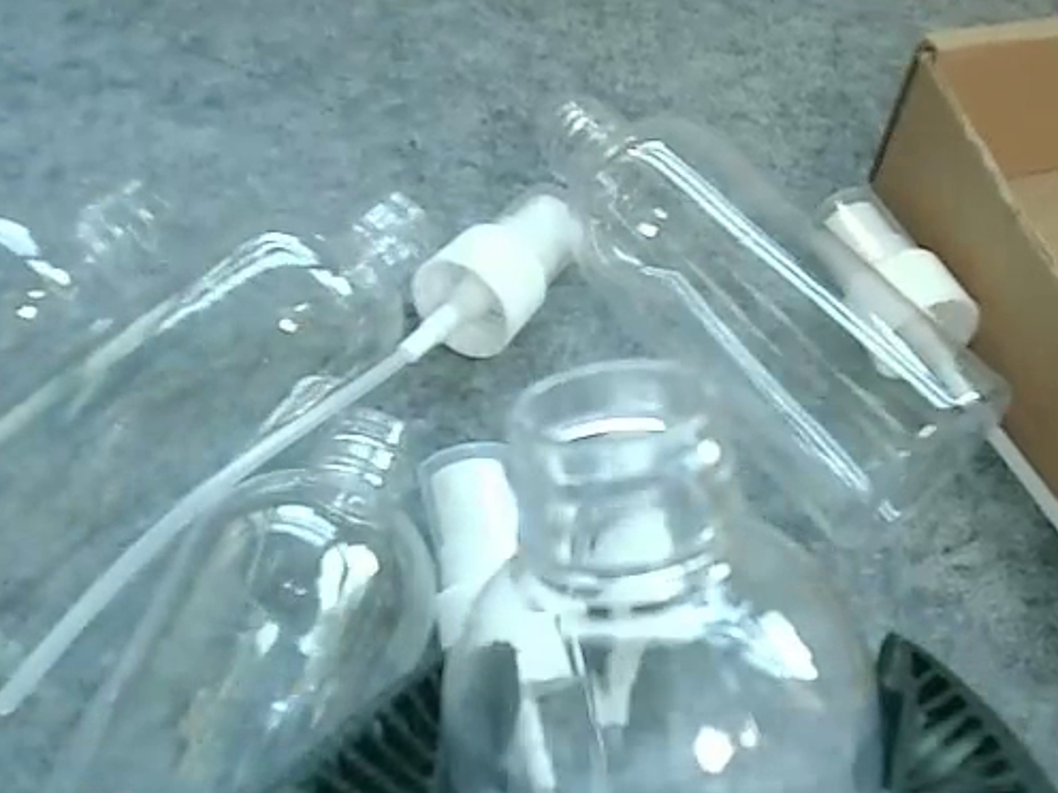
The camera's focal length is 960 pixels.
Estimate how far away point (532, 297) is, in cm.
19.7
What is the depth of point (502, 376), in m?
0.201
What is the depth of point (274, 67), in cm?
24.3
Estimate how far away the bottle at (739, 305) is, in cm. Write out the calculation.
Real size ~ 4.0 cm
Endpoints: (687, 361), (816, 225)
Apparent size = sqrt((816 - 687)**2 + (361 - 225)**2) = 187 px
Distance = focal length * real size / apparent size = 960 * 4.0 / 187 = 20.5 cm
